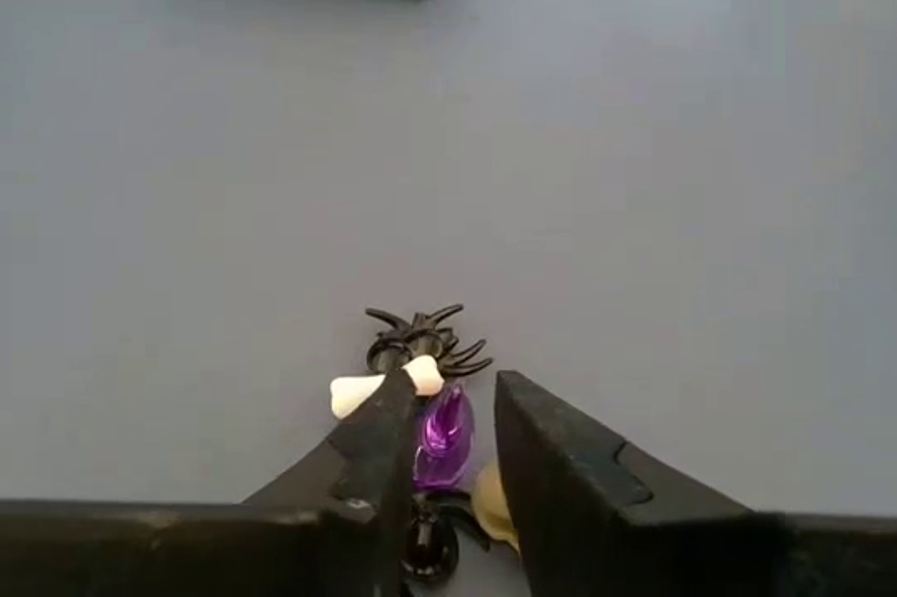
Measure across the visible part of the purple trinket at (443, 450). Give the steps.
True span ~ 2.2 cm
Opposite edges: (437, 488), (454, 383)
Apparent span = sqrt((454 - 437)**2 + (488 - 383)**2) = 106 px
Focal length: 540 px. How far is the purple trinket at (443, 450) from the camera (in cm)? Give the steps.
Depth = focal length * true span / apparent span = 540 * 2.2 / 106 = 11.2 cm
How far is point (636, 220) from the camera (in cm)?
16.7
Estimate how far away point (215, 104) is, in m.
0.188
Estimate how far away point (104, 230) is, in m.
0.150
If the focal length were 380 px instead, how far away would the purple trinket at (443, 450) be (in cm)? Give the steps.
Depth = focal length * true span / apparent span = 380 * 2.2 / 106 = 7.9 cm
